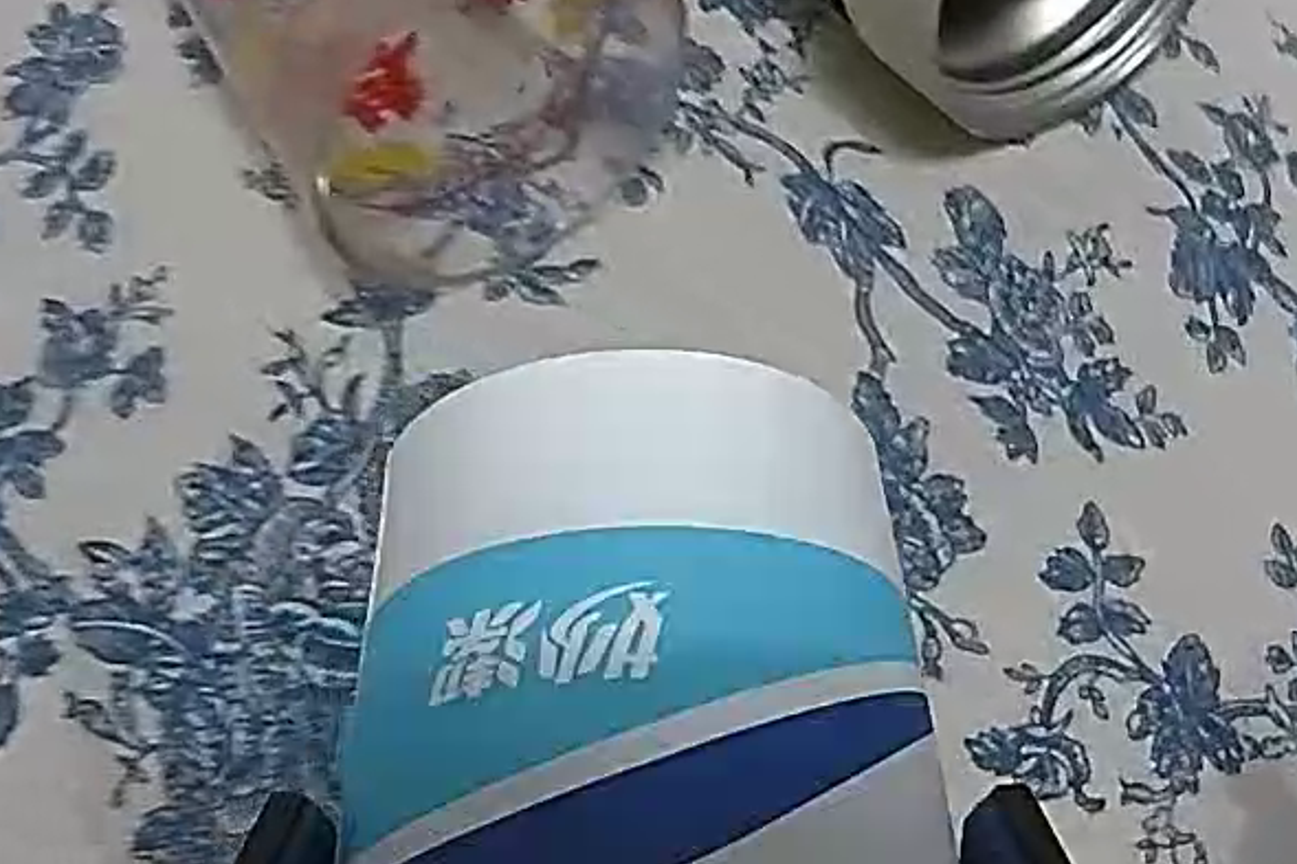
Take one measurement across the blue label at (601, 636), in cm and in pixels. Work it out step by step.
Physical size ~ 4.4 cm
Endpoints: (350, 724), (842, 553)
Size in the image = sqrt((842 - 350)**2 + (724 - 553)**2) = 521 px
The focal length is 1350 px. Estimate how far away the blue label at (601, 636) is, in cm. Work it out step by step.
Distance = focal length * physical size / size in the image = 1350 * 4.4 / 521 = 11.4 cm
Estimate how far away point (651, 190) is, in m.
0.238
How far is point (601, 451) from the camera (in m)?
0.115
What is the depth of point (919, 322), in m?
0.228
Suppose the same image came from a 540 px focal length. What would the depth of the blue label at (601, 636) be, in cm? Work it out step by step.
Distance = focal length * physical size / size in the image = 540 * 4.4 / 521 = 4.6 cm
